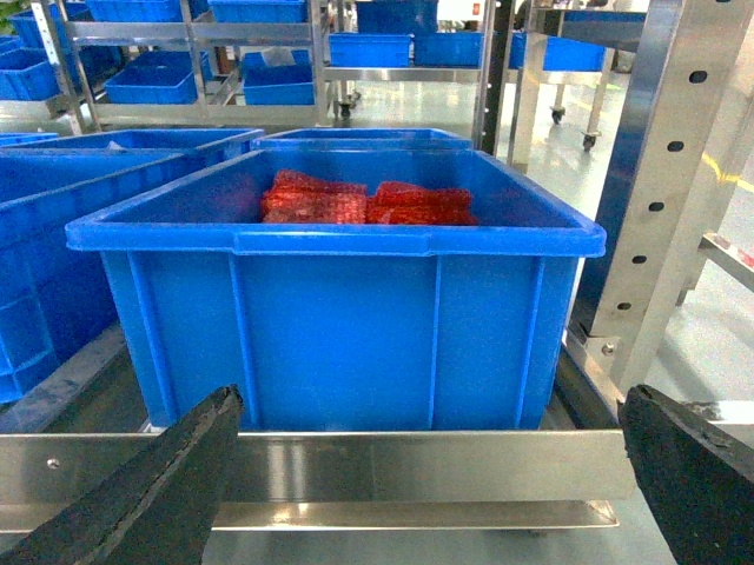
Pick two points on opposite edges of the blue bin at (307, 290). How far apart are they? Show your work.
True size ≈ 31.4 cm
Edges: (112, 290), (570, 290)
Apparent size = 570 - 112 = 458 px
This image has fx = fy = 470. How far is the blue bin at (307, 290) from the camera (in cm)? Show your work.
Distance = focal length · true size / apparent size = 470 · 31.4 / 458 = 32.2 cm
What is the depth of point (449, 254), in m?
0.303
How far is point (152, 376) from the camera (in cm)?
35.6
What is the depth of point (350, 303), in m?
0.320
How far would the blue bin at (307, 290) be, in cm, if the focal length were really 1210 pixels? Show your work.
Distance = focal length · true size / apparent size = 1210 · 31.4 / 458 = 83.0 cm
